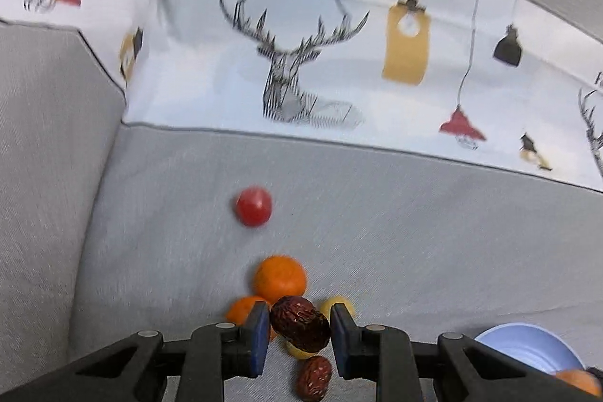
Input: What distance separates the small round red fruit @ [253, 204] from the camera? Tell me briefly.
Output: Maybe 29.4 centimetres.
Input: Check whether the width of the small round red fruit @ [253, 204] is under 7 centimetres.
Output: Yes.
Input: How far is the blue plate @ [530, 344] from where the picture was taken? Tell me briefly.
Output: Somewhere near 26.6 centimetres.
